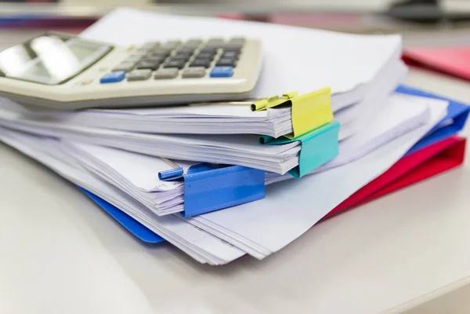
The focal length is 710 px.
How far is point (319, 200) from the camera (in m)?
0.425
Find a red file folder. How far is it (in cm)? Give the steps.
Position in the image: (410, 171)
Endpoints: (323, 218), (464, 143)
Span in pixels = sqrt((464 - 323)^2 + (218 - 143)^2) = 160 px
True span ≈ 10.9 cm
Depth = focal length * true span / span in pixels = 710 * 10.9 / 160 = 48.4 cm
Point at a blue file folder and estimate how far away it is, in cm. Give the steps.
Position in the image: (434, 136)
Endpoints: (117, 220), (468, 107)
Span in pixels = sqrt((468 - 117)^2 + (220 - 107)^2) = 369 px
True span ≈ 26.2 cm
Depth = focal length * true span / span in pixels = 710 * 26.2 / 369 = 50.4 cm
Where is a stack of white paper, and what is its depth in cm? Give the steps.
Position in the image: (278, 74)
Endpoints: (30, 112), (403, 71)
Span in pixels = sqrt((403 - 30)^2 + (112 - 71)^2) = 375 px
True span ≈ 26.5 cm
Depth = focal length * true span / span in pixels = 710 * 26.5 / 375 = 50.2 cm
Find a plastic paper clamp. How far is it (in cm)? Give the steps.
Position in the image: (217, 186)
Endpoints: (160, 179), (264, 185)
Span in pixels = sqrt((264 - 160)^2 + (185 - 179)^2) = 104 px
True span ≈ 6.0 cm
Depth = focal length * true span / span in pixels = 710 * 6.0 / 104 = 41.0 cm
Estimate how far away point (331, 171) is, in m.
0.452
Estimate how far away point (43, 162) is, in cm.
48.5
